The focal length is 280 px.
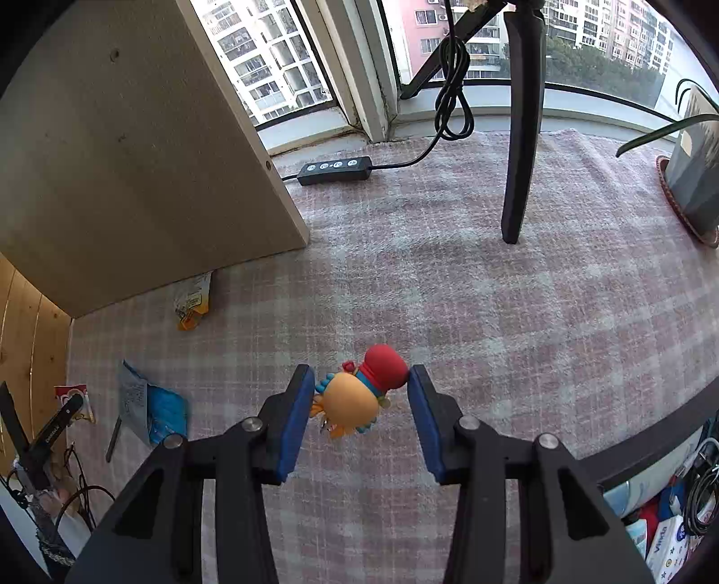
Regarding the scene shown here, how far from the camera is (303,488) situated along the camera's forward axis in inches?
5.90

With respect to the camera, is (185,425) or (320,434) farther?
(185,425)

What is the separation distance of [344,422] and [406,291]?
0.330ft

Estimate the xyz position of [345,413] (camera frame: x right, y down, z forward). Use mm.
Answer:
(-6, 44, 101)

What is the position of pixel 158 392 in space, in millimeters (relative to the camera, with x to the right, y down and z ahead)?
(-181, 83, 189)

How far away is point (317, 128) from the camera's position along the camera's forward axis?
242 mm

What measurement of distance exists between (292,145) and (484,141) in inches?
7.49

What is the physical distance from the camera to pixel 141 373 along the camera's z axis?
8.56 inches

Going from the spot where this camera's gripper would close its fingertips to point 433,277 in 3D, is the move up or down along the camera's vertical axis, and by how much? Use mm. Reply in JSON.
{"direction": "up", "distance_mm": 50}

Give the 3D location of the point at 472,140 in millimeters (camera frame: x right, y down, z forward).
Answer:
(103, -146, 210)

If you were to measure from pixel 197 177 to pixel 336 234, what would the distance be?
0.367 ft

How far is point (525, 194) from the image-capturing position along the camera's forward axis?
0.14 meters

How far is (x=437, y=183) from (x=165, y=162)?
20.0 centimetres

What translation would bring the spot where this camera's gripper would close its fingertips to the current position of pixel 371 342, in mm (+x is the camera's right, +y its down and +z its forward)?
(6, -9, 44)

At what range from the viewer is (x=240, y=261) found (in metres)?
0.22

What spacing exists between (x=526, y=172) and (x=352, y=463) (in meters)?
0.21

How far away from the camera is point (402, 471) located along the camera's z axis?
0.14 m

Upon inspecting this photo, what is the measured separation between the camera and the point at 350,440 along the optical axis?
155mm

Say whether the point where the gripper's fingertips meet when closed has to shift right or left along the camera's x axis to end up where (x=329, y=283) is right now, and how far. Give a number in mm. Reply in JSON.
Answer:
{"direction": "left", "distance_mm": 23}

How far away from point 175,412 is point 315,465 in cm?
13.3

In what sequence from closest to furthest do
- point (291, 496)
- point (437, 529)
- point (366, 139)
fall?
point (437, 529) → point (291, 496) → point (366, 139)

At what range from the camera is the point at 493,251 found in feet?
0.57

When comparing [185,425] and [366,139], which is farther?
[366,139]

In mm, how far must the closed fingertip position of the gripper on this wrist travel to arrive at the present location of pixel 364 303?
63

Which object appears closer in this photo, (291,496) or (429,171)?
(291,496)

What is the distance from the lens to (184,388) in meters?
0.20

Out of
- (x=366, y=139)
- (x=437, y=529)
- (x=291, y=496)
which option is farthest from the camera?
(x=366, y=139)
